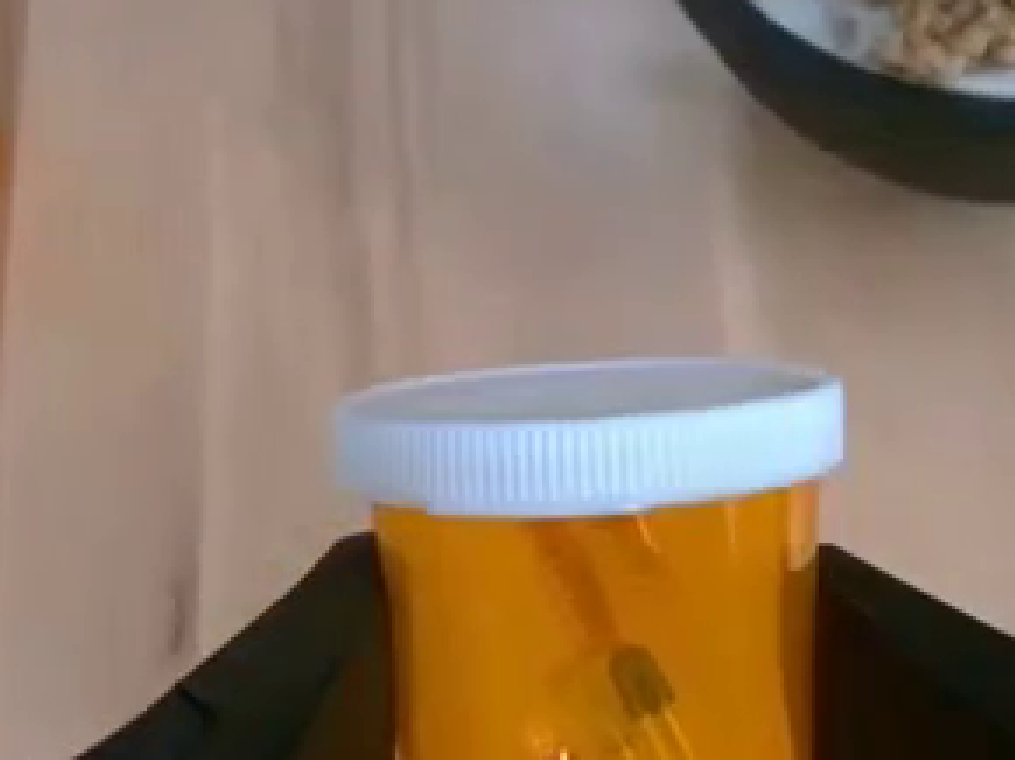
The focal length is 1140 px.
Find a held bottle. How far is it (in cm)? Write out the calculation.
Pixel: (596, 688)
Edge pixels: (397, 688), (810, 688)
Apparent span = 810 - 397 = 413 px
Actual span ≈ 3.3 cm
Distance = focal length * actual span / apparent span = 1140 * 3.3 / 413 = 9.1 cm
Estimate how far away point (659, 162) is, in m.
0.186
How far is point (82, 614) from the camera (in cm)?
19.7
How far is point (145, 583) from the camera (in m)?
0.195
